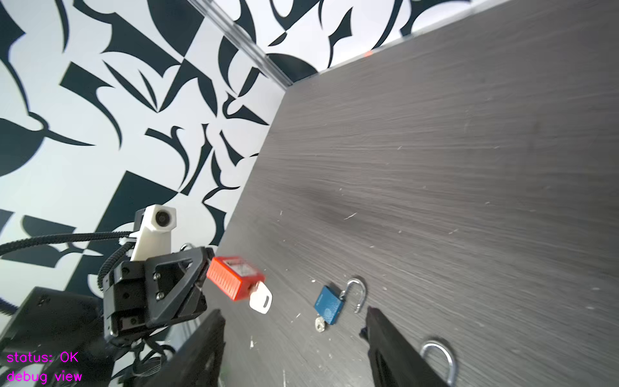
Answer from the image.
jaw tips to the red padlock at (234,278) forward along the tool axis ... 8.9 cm
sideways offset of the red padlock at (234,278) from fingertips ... left by 5.5 cm
